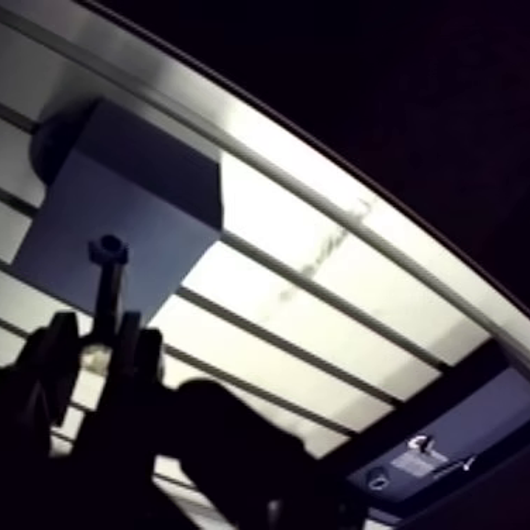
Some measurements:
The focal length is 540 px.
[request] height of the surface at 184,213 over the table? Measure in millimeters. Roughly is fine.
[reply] Relative to the table, the height of the surface at 184,213 is 69 millimetres.
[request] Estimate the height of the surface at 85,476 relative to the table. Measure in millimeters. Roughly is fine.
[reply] Measured up from the table, the surface at 85,476 is at 220 millimetres.
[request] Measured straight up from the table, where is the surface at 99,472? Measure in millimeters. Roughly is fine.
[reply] Measured up from the table, the surface at 99,472 is at 219 millimetres.
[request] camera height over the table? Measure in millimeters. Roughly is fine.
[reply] The lens's height over the table is 271 millimetres.
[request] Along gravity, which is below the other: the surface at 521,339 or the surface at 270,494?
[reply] The one that's lower is the surface at 521,339.
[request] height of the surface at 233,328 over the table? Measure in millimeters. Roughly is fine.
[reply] The surface at 233,328 is 0 millimetres above the table.
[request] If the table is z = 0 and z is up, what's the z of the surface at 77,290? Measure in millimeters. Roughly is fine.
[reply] Measured up from the table, the surface at 77,290 is at 72 millimetres.
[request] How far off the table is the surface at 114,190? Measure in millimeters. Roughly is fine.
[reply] The surface at 114,190 is 70 millimetres above the table.
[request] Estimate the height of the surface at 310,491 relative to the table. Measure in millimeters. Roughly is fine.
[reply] Measured up from the table, the surface at 310,491 is at 218 millimetres.
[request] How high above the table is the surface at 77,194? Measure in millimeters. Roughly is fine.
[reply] Relative to the table, the height of the surface at 77,194 is 70 millimetres.
